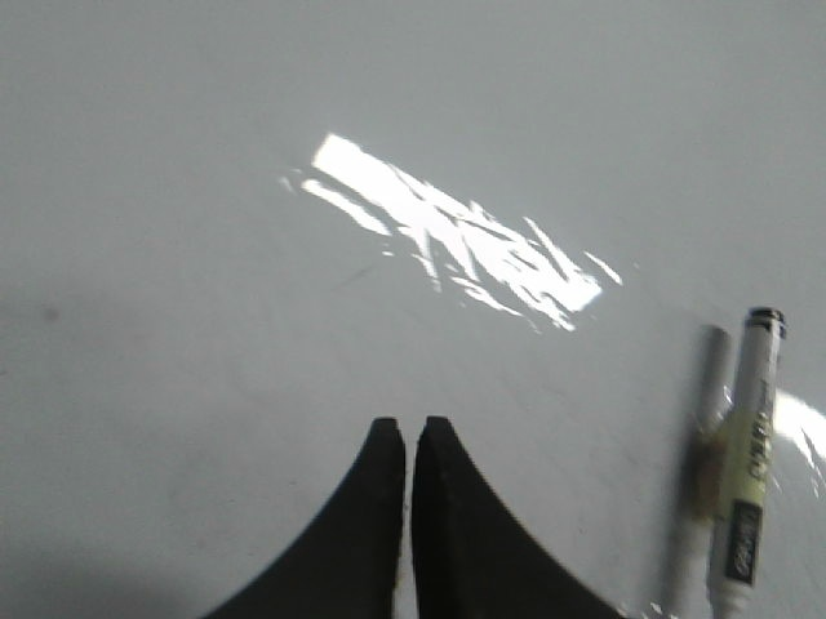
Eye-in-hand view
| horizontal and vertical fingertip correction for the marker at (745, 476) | 5 in right, then 3 in down |
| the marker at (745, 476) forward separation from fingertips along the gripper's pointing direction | 4 in |
